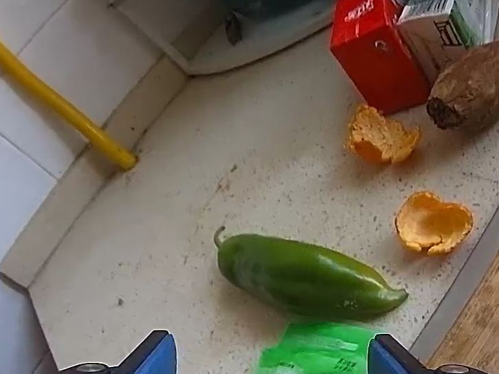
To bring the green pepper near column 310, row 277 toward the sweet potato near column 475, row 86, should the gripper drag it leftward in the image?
no
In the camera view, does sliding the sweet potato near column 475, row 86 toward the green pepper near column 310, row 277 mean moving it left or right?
left
